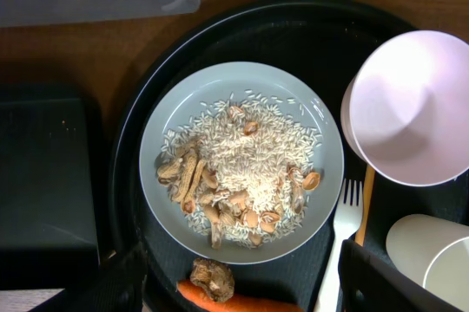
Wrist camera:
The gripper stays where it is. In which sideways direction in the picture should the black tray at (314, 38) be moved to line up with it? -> left
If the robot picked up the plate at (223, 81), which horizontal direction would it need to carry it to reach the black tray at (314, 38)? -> right
